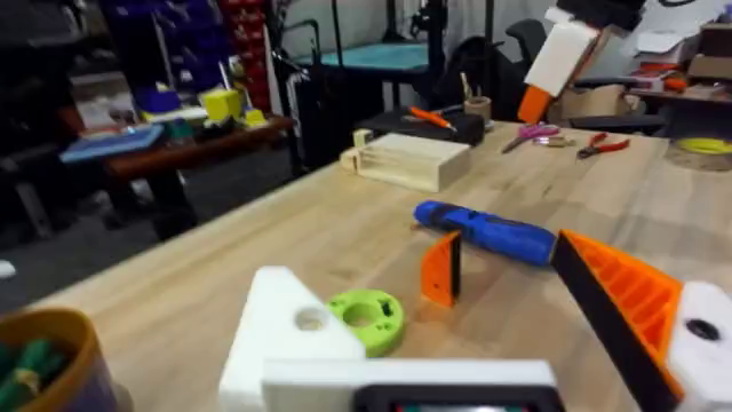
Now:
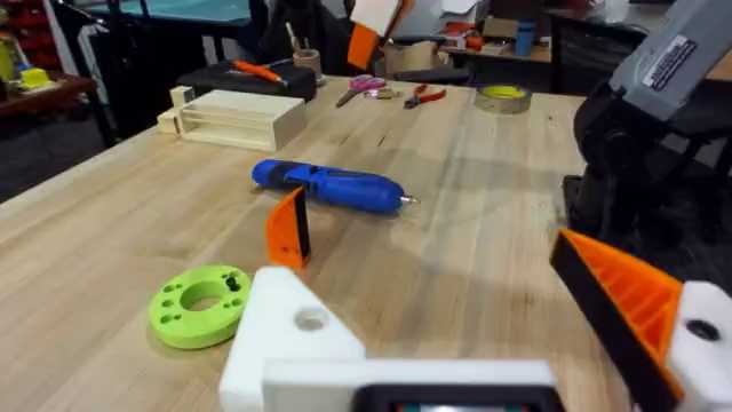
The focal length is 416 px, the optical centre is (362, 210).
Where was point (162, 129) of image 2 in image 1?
[343, 166]
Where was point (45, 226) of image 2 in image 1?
[251, 236]
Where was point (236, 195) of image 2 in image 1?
[398, 229]
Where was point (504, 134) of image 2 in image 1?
[700, 194]
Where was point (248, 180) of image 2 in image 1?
[410, 217]
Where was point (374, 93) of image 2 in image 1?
[544, 140]
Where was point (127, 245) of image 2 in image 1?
[306, 261]
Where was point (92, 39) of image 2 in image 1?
[296, 85]
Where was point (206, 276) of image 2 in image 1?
[365, 298]
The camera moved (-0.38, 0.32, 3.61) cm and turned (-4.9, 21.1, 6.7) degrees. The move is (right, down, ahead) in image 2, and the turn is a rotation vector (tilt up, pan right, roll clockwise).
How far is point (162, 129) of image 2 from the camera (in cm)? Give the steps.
Match in image 1: (343, 166)
Lens distortion: small
Corrected for the turn = (343, 166) rotated by (4.9, -21.1, -6.7) degrees = (170, 136)
Disparity in x = 170 - 162 = 8 px, too small to triangulate
Depth: about 73.3 cm
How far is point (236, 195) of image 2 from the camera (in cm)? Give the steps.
Match in image 1: (398, 229)
Lens distortion: small
Corrected for the turn = (398, 229) rotated by (4.9, -21.1, -6.7) degrees = (242, 198)
Disparity in x = 242 - 236 = 6 px, too small to triangulate
Depth: about 55.4 cm
